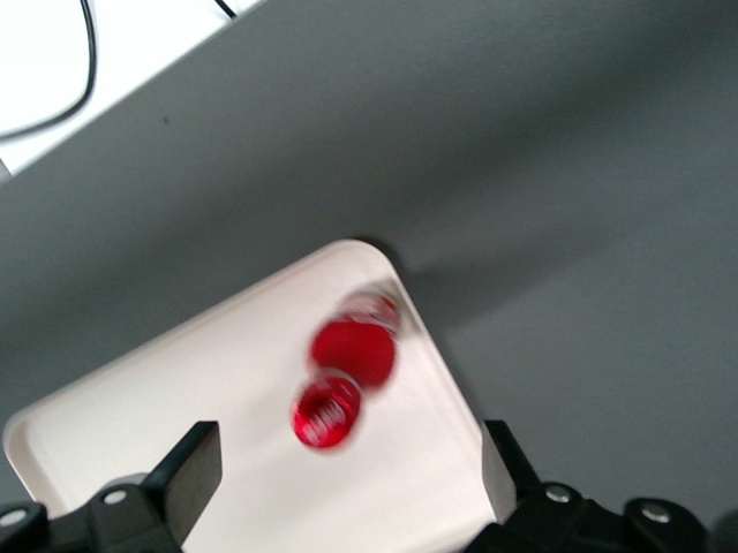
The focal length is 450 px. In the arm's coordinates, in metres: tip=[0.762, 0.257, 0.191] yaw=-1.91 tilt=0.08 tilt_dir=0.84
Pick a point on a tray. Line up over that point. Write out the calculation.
Tray: pixel (400, 490)
Where the gripper would land: (358, 393)
Gap right in the image ≈ 0.014 m
Gap up in the image ≈ -0.141 m
Image right, in the arm's axes = (cos(yaw), sin(yaw)) = (cos(-1.91), sin(-1.91)) = (-0.333, -0.943)
Image up, in the arm's axes = (-sin(yaw), cos(yaw)) = (0.943, -0.333)
Move = gap right × image right + gap up × image up = 0.014 × (-0.333, -0.943) + (-0.141) × (0.943, -0.333) = (-0.138, 0.034) m
Goal = tip + move = (0.762, 0.257) + (-0.138, 0.034) = (0.624, 0.291) m
Length of the move = √((-0.138)² + 0.034²) = 0.142 m
Lined up already (within 0.02 m)? 0.142 ≥ 0.02, so no
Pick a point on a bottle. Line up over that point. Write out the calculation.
Bottle: pixel (352, 356)
Where the gripper would land: (358, 393)
Gap right in the image ≈ -0.006 m
Gap up in the image ≈ 0.006 m
Image right, in the arm's axes = (cos(yaw), sin(yaw)) = (cos(-1.91), sin(-1.91)) = (-0.333, -0.943)
Image up, in the arm's axes = (-sin(yaw), cos(yaw)) = (0.943, -0.333)
Move = gap right × image right + gap up × image up = -0.006 × (-0.333, -0.943) + 0.006 × (0.943, -0.333) = (0.008, 0.004) m
Goal = tip + move = (0.762, 0.257) + (0.008, 0.004) = (0.770, 0.261) m
Length of the move = √(0.008² + 0.004²) = 0.009 m
Lined up already (within 0.02 m)? 0.009 < 0.02, so yes
